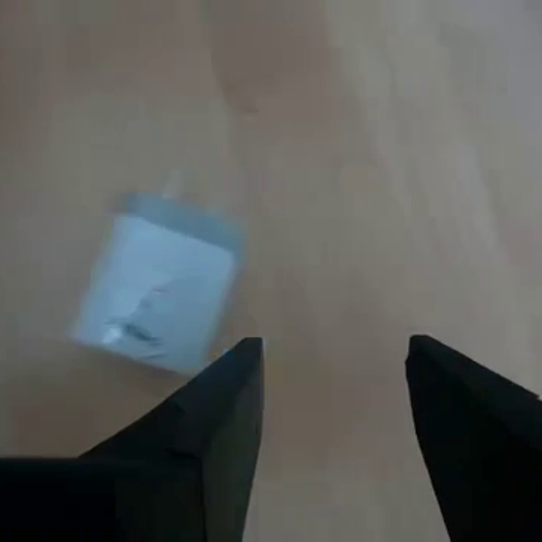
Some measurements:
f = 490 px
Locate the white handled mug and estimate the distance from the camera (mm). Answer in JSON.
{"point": null, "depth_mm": null}
Camera distance of the cube adapter? [mm] Answer in JSON.
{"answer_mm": 145}
